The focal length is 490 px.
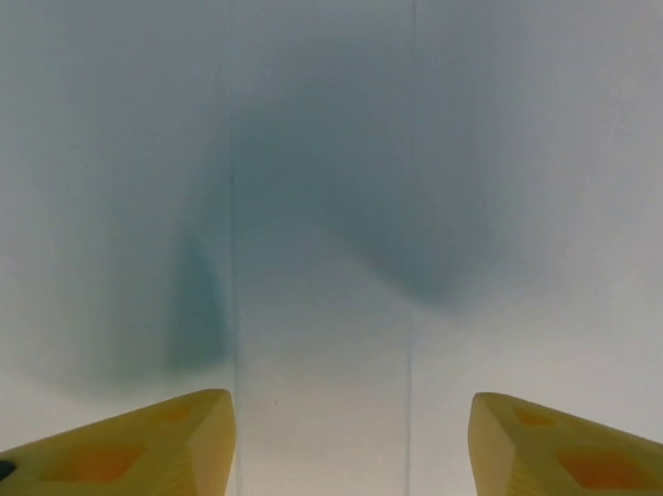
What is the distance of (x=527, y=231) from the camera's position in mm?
116

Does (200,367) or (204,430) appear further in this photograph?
(200,367)

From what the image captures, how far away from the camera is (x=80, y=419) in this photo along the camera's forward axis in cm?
10.1

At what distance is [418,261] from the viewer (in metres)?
0.111

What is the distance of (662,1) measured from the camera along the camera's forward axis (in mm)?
118

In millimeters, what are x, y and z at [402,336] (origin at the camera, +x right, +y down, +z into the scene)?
(16, 20, 112)

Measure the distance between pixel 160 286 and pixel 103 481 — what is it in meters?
0.039

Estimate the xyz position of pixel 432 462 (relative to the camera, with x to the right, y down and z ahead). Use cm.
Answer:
(2.5, 5.3, 12.0)

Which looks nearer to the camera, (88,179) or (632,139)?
(88,179)

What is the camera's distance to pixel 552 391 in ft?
0.405

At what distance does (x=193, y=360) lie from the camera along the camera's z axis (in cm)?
10.4

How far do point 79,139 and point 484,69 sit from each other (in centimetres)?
8.8

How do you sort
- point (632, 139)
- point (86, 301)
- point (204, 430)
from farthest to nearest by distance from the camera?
point (632, 139), point (86, 301), point (204, 430)

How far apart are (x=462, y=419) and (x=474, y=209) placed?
5.1 centimetres

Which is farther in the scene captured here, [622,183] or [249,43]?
[622,183]

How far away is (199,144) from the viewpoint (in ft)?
0.324

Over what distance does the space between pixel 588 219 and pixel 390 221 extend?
2.07 inches

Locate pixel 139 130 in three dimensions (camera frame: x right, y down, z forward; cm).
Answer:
(-3.9, -2.4, 9.9)

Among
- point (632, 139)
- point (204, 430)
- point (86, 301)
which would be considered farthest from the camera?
point (632, 139)

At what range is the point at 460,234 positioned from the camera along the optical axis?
0.369 feet

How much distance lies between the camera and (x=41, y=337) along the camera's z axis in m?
0.098

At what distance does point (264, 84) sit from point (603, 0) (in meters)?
0.086

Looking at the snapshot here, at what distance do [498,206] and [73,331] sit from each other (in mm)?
96
